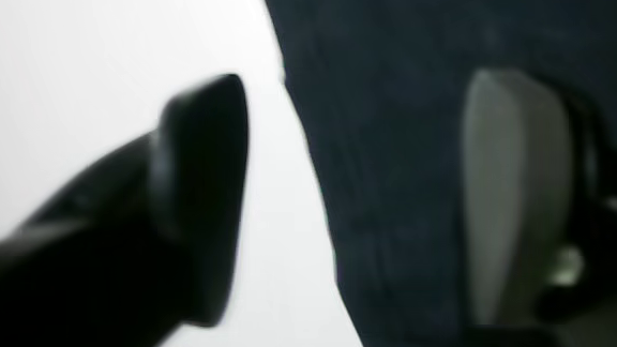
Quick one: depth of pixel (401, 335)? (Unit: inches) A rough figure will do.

9 in.

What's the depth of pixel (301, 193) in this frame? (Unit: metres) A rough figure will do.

0.26 m.

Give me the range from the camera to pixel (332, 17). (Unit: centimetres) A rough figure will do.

24 cm.

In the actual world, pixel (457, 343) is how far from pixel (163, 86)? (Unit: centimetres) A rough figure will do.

21 cm.

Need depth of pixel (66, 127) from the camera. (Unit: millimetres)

407 mm.

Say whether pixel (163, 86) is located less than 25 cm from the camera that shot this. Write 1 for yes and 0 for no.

0

